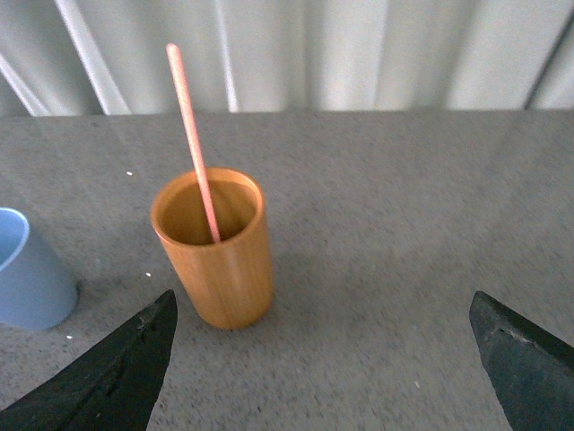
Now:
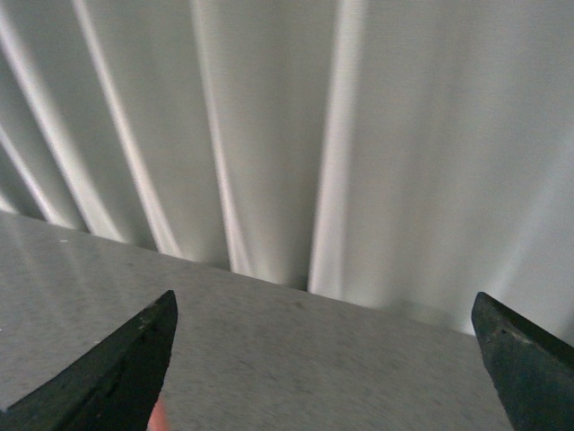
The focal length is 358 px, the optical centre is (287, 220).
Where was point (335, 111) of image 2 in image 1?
out of view
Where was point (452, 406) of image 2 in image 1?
[208, 153]
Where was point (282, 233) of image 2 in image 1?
[54, 59]
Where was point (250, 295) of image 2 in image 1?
[48, 127]
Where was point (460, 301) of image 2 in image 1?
[219, 88]
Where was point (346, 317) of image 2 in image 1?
[134, 122]
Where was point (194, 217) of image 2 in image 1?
out of view
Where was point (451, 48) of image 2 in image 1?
out of view
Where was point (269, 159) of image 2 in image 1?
out of view
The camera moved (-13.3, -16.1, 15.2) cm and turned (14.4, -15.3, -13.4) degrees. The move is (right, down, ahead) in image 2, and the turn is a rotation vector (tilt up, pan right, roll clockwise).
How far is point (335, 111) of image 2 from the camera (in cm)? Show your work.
Match in image 1: out of view, so can't triangulate
Depth ≈ 31.4 cm
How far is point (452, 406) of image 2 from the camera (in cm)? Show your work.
Match in image 1: (208, 153)
Lens distortion: small
With the camera's turn undone = (208, 153) rotated by (-14.4, 15.3, 13.4) degrees = (312, 239)
Disparity in y = 239 - 406 = -167 px
Pixels from centre = 239 - 220 = 19 px
Depth = (focal length * move down - pixels from centre * move ahead) / disparity = (358 * (-16.1) - 19 * 15.2) / (-167) = (-5763.8 - 288.8) / (-167) = -6052.6 / (-167) = 36.2 cm
